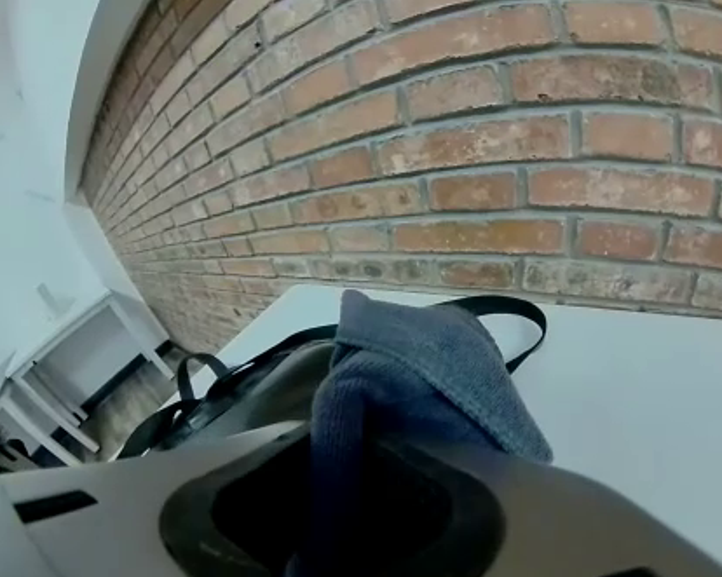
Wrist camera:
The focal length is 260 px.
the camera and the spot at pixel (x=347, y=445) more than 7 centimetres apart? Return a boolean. true
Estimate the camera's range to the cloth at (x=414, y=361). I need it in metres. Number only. 0.105
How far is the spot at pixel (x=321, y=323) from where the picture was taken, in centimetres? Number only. 42.8
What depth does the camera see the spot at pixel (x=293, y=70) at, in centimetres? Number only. 30.8
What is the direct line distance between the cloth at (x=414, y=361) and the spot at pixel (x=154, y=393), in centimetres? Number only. 213.7
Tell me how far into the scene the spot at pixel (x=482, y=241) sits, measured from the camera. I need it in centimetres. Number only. 33.9
